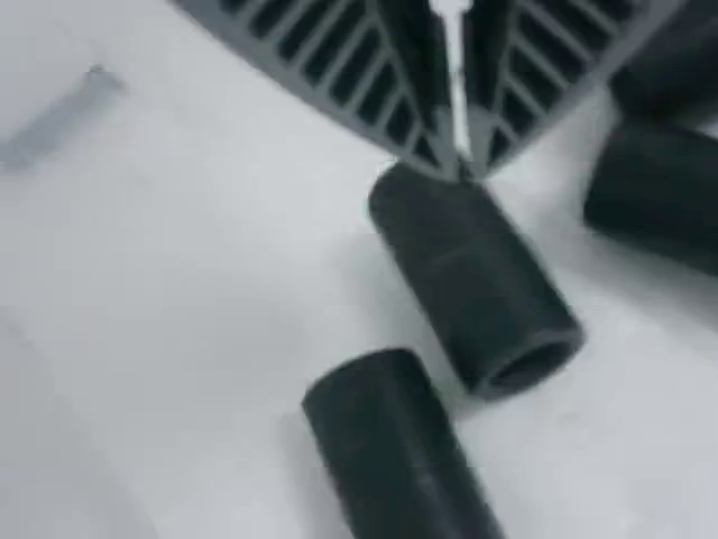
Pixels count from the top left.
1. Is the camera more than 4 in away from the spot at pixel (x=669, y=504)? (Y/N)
Y.
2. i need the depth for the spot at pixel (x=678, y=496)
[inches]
About 8.5 in.
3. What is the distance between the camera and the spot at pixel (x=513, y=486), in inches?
About 8.3 in.
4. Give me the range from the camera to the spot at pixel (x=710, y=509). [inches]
About 8.6 in.
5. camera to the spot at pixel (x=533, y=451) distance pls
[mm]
About 206 mm.
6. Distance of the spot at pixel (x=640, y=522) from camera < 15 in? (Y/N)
Y.
